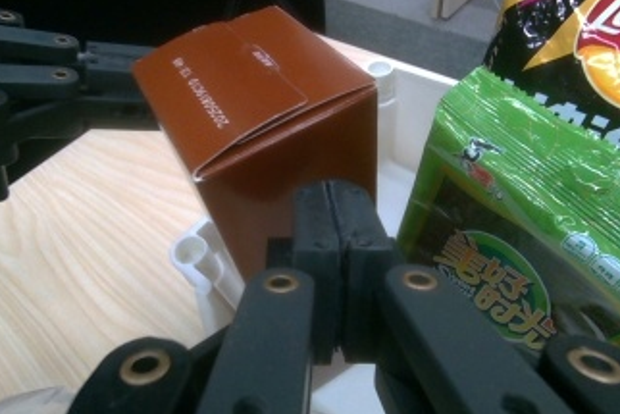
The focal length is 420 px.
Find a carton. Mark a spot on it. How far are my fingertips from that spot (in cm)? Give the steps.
Where the fingertips would meet: at (321, 211), depth ≈ 11.2 cm
Carton: at (262, 101), depth ≈ 8.3 cm
Forward = object depth − fingertip depth = 8.3 − 11.2 = -2.9 cm
Right of the fingertips ≈ -1.4 cm
Down from the fingertips ≈ -2.4 cm
Distance = √(forward² + right² + down²) = √((-2.9)² + (-1.4)² + (-2.4)²) = 4.0 cm
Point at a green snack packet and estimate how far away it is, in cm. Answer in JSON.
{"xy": [545, 220], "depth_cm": 13.6}
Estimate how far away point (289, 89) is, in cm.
8.5
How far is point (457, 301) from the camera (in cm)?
6.4
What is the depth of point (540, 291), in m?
0.156
